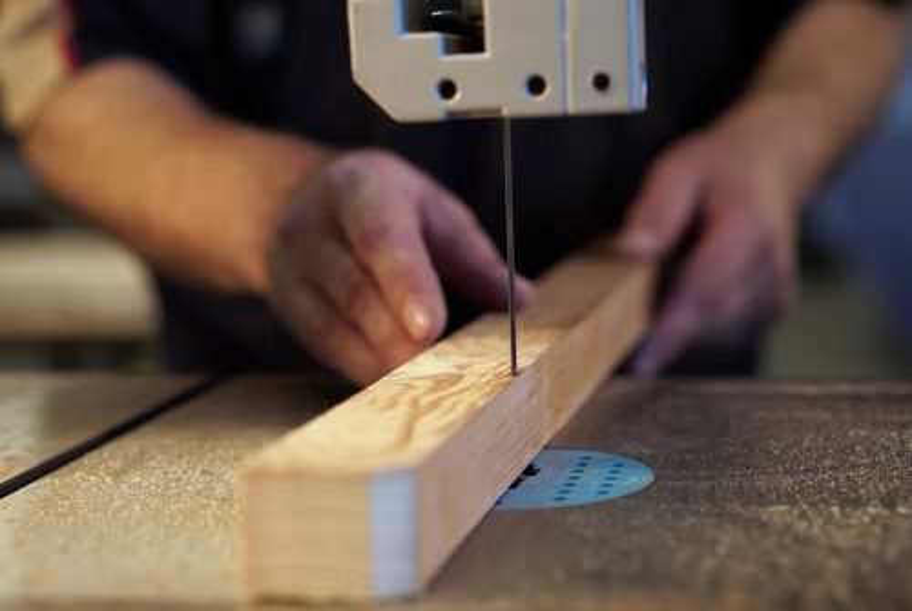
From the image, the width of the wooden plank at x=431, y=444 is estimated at 5.8 centimeters.
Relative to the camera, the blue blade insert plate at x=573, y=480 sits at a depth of 76.8 centimeters.
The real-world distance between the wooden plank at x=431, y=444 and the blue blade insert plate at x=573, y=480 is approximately 10.2 centimeters.
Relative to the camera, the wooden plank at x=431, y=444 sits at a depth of 68.4 centimeters.
